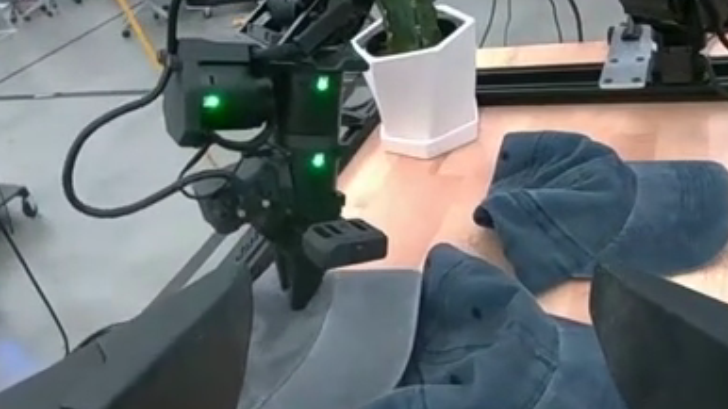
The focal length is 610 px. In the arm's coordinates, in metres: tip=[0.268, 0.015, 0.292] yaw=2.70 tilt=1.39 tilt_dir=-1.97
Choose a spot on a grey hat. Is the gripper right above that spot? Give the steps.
Grey hat: pixel (581, 208)
Going straight down, the gripper lands: below the picture
Offset right in the picture: about 0.128 m
Offset up in the picture: about 0.345 m
Picture right, in the arm's axes = (cos(yaw), sin(yaw)) = (cos(2.70), sin(2.70)) = (-0.904, 0.427)
Picture up, in the arm's axes = (-sin(yaw), cos(yaw)) = (-0.427, -0.904)
Move = offset right * picture right + offset up * picture up = 0.128 * (-0.904, 0.427) + 0.345 * (-0.427, -0.904) = (-0.263, -0.257) m
Target = tip + move = (0.268, 0.015) + (-0.263, -0.257) = (0.005, -0.242) m
Distance to move = sqrt((-0.263)^2 + (-0.257)^2) = 0.368 m
Lined up (within 0.02 m)? 0.368 >= 0.02, so no
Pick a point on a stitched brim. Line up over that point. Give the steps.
Stitched brim: pixel (329, 353)
Going straight down, the gripper lands: below the picture
Offset right in the picture: about -0.092 m
Offset up in the picture: about 0.248 m
Picture right, in the arm's axes = (cos(yaw), sin(yaw)) = (cos(2.70), sin(2.70)) = (-0.904, 0.427)
Picture up, in the arm's axes = (-sin(yaw), cos(yaw)) = (-0.427, -0.904)
Move = offset right * picture right + offset up * picture up = -0.092 * (-0.904, 0.427) + 0.248 * (-0.427, -0.904) = (-0.023, -0.263) m
Target = tip + move = (0.268, 0.015) + (-0.023, -0.263) = (0.245, -0.248) m
Distance to move = sqrt((-0.023)^2 + (-0.263)^2) = 0.264 m
Lined up before the move (within 0.02 m)? 0.264 >= 0.02, so no
